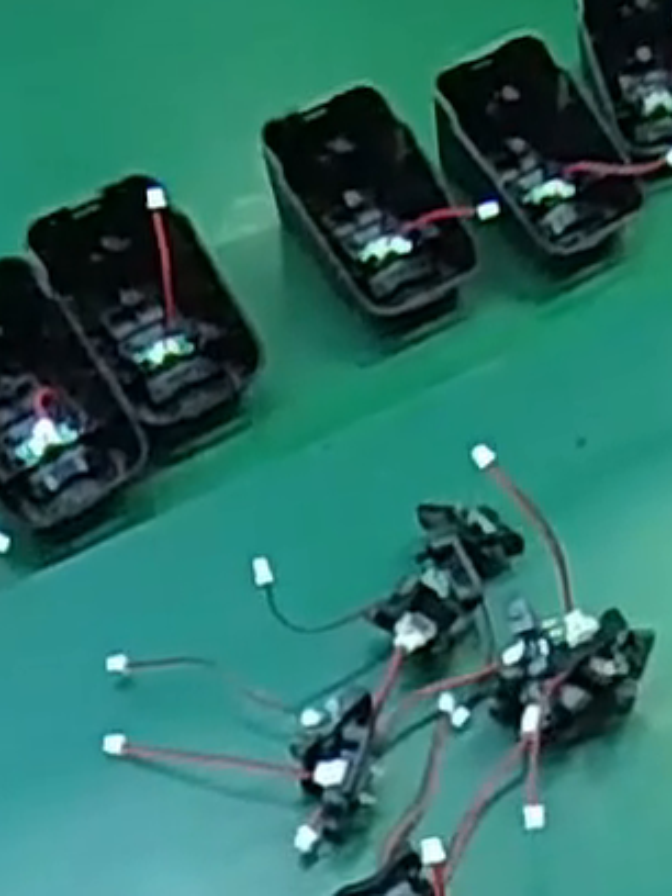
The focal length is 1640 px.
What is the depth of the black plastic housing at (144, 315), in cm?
46.3
